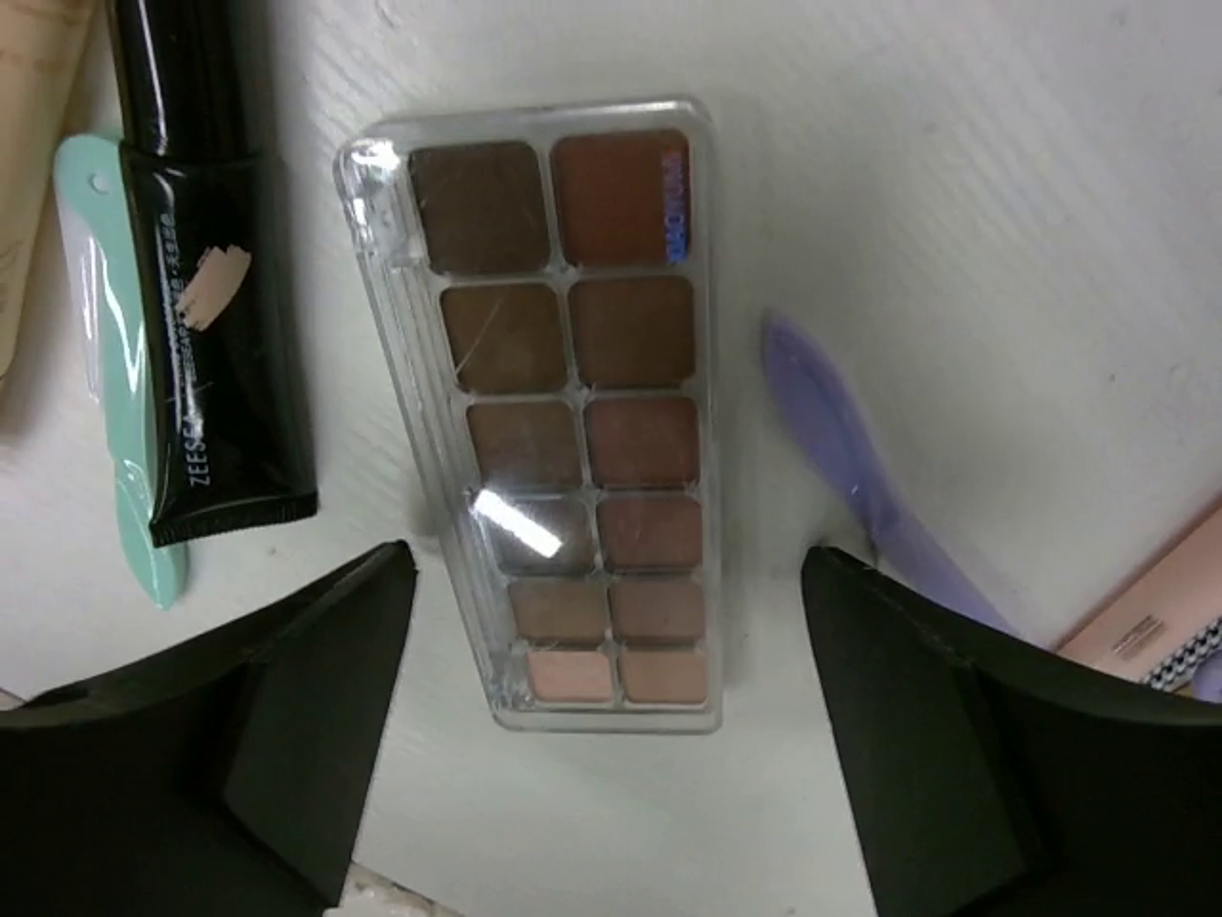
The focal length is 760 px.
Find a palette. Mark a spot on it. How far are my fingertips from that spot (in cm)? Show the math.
Where the fingertips would meet: at (604, 560), depth ≈ 14.9 cm
Palette: at (564, 409), depth ≈ 12.7 cm
Ahead = object depth − fingertip depth = 12.7 − 14.9 = -2.2 cm
Right of the fingertips ≈ -0.7 cm
Down from the fingertips ≈ -2.8 cm
Straight-line distance = √(ahead² + right² + down²) = √((-2.2)² + (-0.7)² + (-2.8)²) = 3.6 cm
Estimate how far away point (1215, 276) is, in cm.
10.8
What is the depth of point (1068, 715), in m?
0.063
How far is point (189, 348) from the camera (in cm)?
11.3
